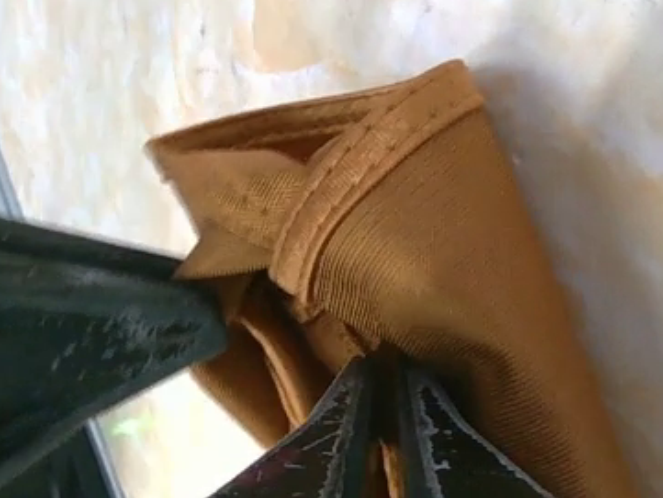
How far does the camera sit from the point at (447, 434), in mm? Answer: 101 mm.
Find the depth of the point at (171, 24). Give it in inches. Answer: 9.8 in.
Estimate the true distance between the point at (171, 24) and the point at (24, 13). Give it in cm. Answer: 20.1 cm.
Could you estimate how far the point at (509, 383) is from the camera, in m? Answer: 0.114 m.
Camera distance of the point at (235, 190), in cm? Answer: 13.1 cm.
